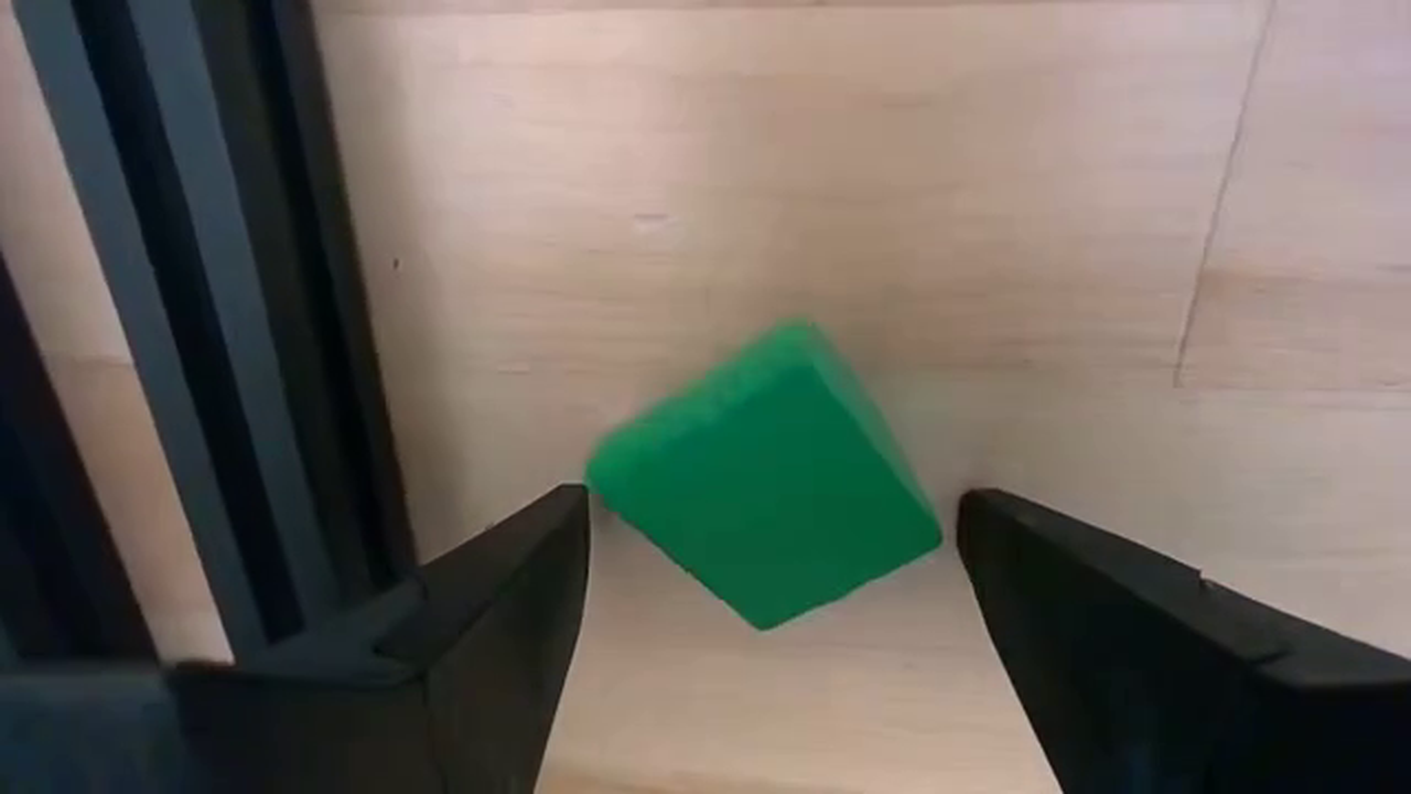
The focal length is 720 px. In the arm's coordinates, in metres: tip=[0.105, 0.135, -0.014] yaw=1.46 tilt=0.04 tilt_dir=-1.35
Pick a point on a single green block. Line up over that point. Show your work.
Single green block: at (768, 473)
Going straight down, the gripper lands at: (777, 529)
Error right in the image ≈ -0.002 m
Error up in the image ≈ 0.018 m
Image right, in the arm's axes = (cos(yaw), sin(yaw)) = (cos(1.46), sin(1.46)) = (0.111, 0.994)
Image up, in the arm's axes = (-sin(yaw), cos(yaw)) = (-0.994, 0.111)
Move = error right × image right + error up × image up = -0.002 × (0.111, 0.994) + 0.018 × (-0.994, 0.111) = (-0.018, 0.000) m
Goal = tip + move = (0.105, 0.135) + (-0.018, 0.000) = (0.087, 0.135) m
Distance to move = √((-0.018)² + 0.000²) = 0.018 m
Lined up already (within 0.02 m)? 0.018 < 0.02, so yes
